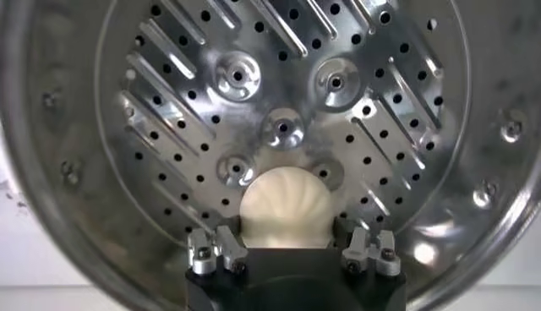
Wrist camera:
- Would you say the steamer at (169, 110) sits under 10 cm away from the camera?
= No.
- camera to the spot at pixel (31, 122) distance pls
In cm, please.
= 15.5
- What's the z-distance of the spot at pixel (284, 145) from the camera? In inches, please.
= 8.6
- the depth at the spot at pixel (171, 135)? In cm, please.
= 21.5
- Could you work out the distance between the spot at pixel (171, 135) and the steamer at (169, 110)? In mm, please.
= 20
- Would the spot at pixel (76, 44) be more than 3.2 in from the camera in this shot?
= Yes.
